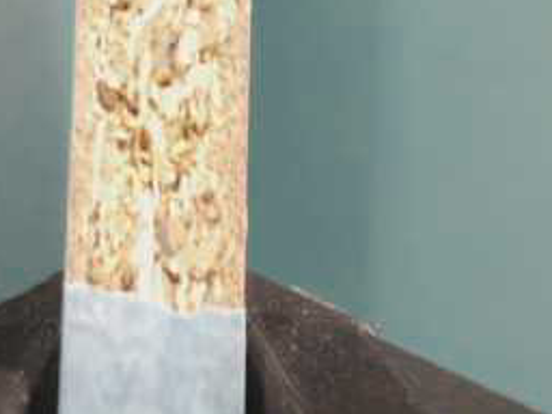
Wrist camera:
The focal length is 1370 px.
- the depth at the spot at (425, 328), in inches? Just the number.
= 7.5
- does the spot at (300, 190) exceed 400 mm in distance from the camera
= No.
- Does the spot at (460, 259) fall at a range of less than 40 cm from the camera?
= Yes.
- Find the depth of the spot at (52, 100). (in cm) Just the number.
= 19.5
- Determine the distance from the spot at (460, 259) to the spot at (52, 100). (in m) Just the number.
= 0.061
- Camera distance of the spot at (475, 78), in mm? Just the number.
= 207
